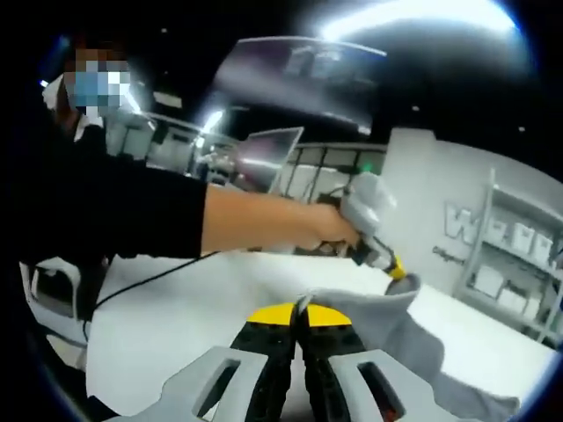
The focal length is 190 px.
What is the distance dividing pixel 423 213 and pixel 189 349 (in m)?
2.785

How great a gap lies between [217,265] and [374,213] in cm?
32.8

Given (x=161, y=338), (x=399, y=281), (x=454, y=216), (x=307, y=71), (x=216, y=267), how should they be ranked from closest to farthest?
(x=161, y=338) < (x=399, y=281) < (x=216, y=267) < (x=307, y=71) < (x=454, y=216)

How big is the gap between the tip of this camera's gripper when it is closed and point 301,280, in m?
0.343

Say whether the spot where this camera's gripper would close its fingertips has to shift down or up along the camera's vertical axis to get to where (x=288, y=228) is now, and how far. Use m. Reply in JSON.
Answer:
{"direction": "up", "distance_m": 0.043}

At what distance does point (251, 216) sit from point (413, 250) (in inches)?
103.36

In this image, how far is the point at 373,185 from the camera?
9.51 inches

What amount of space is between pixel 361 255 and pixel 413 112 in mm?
2921

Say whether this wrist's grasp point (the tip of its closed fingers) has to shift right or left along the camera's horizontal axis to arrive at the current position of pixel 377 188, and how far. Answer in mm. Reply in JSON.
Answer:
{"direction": "right", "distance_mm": 106}

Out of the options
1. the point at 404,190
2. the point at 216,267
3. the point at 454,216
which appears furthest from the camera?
the point at 404,190

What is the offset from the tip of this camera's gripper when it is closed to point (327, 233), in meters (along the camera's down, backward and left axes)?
(-0.035, -0.137, -0.038)

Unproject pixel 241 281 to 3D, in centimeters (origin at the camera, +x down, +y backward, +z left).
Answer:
(12.6, -35.1, 10.4)

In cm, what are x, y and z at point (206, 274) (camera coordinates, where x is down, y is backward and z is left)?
(10.8, -32.3, 16.9)

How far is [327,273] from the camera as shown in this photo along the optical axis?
55.6 cm

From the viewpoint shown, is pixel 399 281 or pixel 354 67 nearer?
pixel 399 281

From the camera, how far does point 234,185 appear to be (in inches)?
25.26

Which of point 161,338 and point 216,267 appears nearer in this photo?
point 161,338

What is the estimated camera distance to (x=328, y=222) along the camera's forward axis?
0.863 feet

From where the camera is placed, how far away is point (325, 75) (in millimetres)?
453

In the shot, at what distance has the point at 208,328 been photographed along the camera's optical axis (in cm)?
19.8

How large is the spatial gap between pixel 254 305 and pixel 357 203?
0.767ft

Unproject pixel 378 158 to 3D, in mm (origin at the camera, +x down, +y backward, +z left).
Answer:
(-1215, -3339, -1712)

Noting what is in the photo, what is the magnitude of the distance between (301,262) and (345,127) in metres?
0.434

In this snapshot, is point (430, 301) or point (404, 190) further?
point (404, 190)

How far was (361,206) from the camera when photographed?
0.252m

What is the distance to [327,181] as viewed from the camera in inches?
167.76

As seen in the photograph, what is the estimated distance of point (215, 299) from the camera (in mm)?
265
